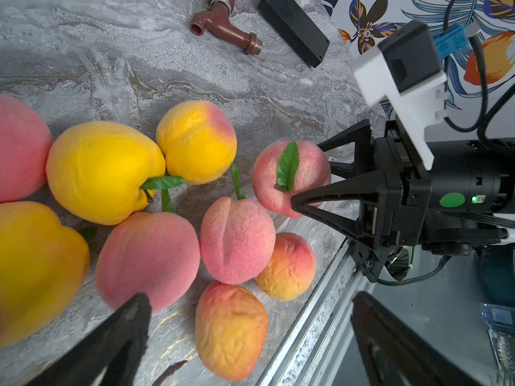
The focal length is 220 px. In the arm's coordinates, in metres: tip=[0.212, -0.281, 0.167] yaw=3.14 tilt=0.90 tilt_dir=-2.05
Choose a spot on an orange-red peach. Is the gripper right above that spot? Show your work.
Orange-red peach: pixel (230, 314)
Spot straight below the gripper: (178, 276)
Gap right in the image ~ 0.035 m
Gap up in the image ~ -0.026 m
Image right, in the arm's axes = (cos(yaw), sin(yaw)) = (cos(3.14), sin(3.14)) = (-1.000, 0.002)
Image up, in the arm's axes = (-sin(yaw), cos(yaw)) = (-0.002, -1.000)
Move = gap right * image right + gap up * image up = 0.035 * (-1.000, 0.002) + (-0.026) * (-0.002, -1.000) = (-0.035, 0.026) m
New position = tip + move = (0.212, -0.281) + (-0.035, 0.026) = (0.177, -0.255) m
Distance to move = sqrt((-0.035)**2 + 0.026**2) = 0.044 m
Lined up (within 0.02 m)? 0.044 >= 0.02, so no
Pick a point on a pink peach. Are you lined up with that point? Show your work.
Pink peach: pixel (237, 232)
Spot straight below the gripper: (178, 276)
Gap right in the image ~ 0.030 m
Gap up in the image ~ 0.037 m
Image right, in the arm's axes = (cos(yaw), sin(yaw)) = (cos(3.14), sin(3.14)) = (-1.000, 0.002)
Image up, in the arm's axes = (-sin(yaw), cos(yaw)) = (-0.002, -1.000)
Move = gap right * image right + gap up * image up = 0.030 * (-1.000, 0.002) + 0.037 * (-0.002, -1.000) = (-0.030, -0.037) m
New position = tip + move = (0.212, -0.281) + (-0.030, -0.037) = (0.182, -0.318) m
Distance to move = sqrt((-0.030)**2 + (-0.037)**2) = 0.048 m
Lined up (within 0.02 m)? 0.048 >= 0.02, so no
